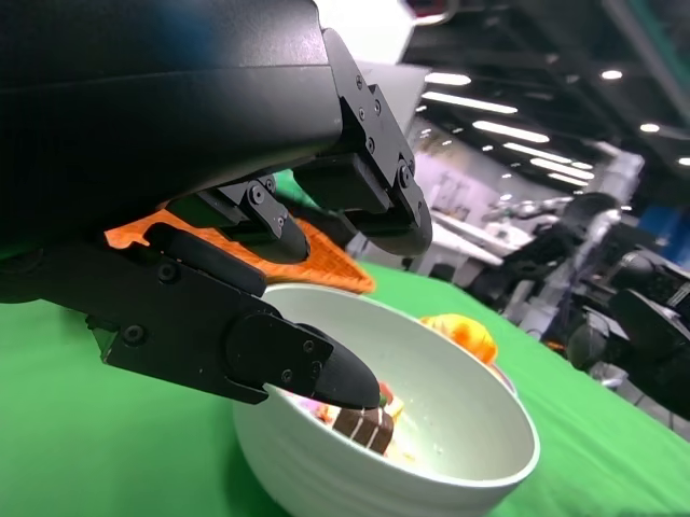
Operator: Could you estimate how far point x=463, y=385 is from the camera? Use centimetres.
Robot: 34.2
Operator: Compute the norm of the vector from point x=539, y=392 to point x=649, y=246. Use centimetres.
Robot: 321.5
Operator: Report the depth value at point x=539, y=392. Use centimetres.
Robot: 58.4
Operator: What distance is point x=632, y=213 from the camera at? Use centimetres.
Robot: 571.2
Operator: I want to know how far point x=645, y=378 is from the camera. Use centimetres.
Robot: 31.0
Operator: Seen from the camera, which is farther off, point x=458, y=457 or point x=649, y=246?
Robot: point x=649, y=246
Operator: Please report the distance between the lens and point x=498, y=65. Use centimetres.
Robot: 495.4
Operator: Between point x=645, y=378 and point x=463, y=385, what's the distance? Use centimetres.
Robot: 13.3
